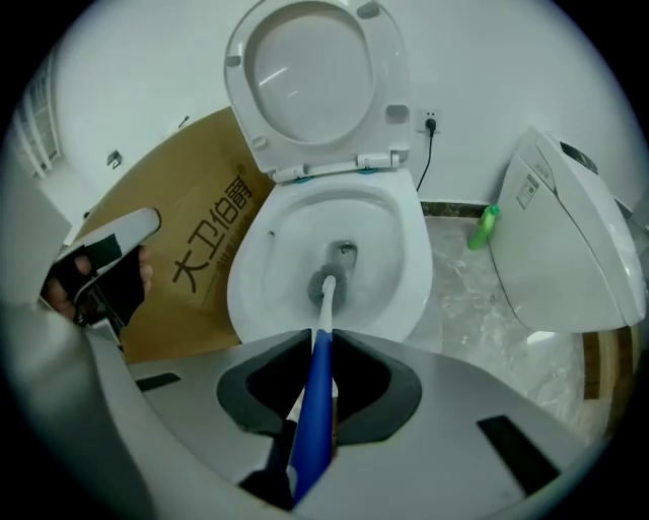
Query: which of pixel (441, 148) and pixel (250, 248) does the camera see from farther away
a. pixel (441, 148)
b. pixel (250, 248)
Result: a. pixel (441, 148)
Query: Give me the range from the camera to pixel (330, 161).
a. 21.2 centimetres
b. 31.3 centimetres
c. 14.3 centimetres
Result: b. 31.3 centimetres
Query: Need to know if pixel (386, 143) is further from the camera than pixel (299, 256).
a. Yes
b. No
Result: b. No
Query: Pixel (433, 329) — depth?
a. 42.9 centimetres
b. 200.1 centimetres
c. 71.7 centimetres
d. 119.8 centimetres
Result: a. 42.9 centimetres
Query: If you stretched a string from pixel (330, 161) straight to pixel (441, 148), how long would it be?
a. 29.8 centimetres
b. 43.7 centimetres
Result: b. 43.7 centimetres
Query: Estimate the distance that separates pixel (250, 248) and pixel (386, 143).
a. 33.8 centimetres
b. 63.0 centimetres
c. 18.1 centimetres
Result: a. 33.8 centimetres
